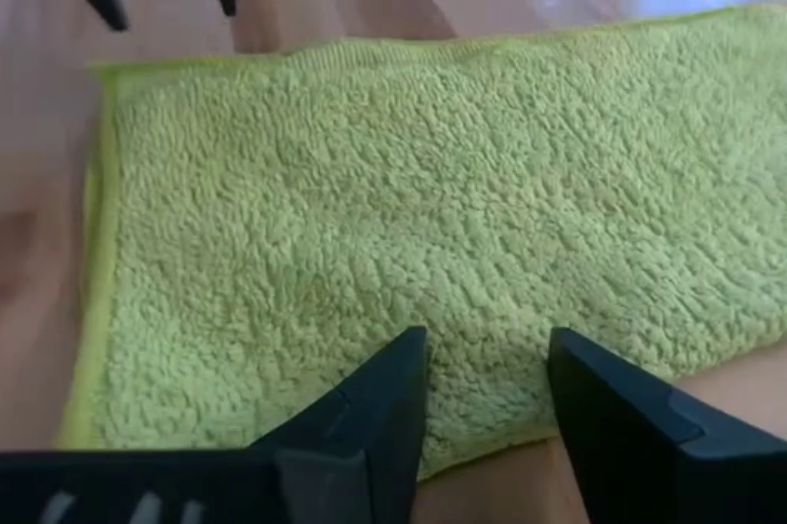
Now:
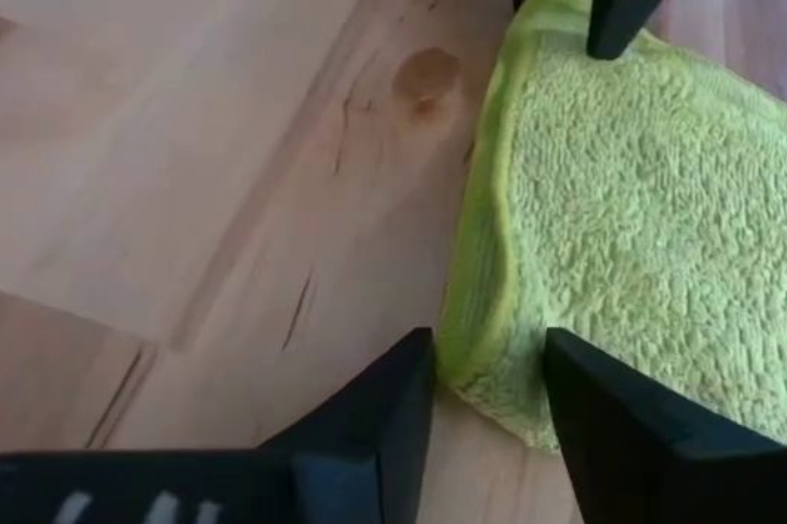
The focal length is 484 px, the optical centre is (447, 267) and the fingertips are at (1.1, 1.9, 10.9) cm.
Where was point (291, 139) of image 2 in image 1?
out of view
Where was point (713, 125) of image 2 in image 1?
[347, 91]
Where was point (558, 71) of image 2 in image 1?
[148, 139]
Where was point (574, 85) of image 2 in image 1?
[177, 139]
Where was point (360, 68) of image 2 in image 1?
out of view
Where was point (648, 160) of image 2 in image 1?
[291, 164]
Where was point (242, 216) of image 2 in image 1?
out of view
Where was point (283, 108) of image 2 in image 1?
out of view
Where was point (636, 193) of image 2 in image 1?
[287, 203]
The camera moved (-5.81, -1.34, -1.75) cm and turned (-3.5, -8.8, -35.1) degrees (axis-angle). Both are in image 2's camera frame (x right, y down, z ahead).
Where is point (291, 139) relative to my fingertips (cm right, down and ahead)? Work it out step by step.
Same point in image 1: out of view, so can't triangulate
Depth: about 12.2 cm
Right of the camera = (x - centre x) * depth / focal length = (291 - 447) * 12.2 / 484 = -3.9 cm
Down from the camera = (y - centre y) * depth / focal length = (139 - 267) * 12.2 / 484 = -3.2 cm
Offset = (right, down, depth) - fingertips = (-3.9, -3.2, 12.2) - (1.1, 1.9, 10.9) = (-5.0, -5.1, 1.3) cm
Between the fingers? no
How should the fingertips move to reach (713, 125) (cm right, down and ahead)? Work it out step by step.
Same point in image 1: (347, 91)
Lens distortion: small
Without the rotation = (347, 91) rotated by (3.5, 8.8, 35.1) degrees = (547, 55)
Parallax in x = 547 - 713 = -166 px
Pixels from centre = 547 - 447 = 100 px
Depth = (focal length * move right - pixels from centre * move ahead) / parallax = (484 * (-5.81) - 100 * (-1.75)) / (-166) = (-2812.04 - (-175)) / (-166) = -2637.04 / (-166) = 15.9 cm
Right of the camera: about 8.9 cm
Down from the camera: about -4.7 cm
Offset = (right, down, depth) - fingertips = (8.9, -4.7, 15.9) - (1.1, 1.9, 10.9) = (7.8, -6.6, 5.0) cm
Between the fingers? no
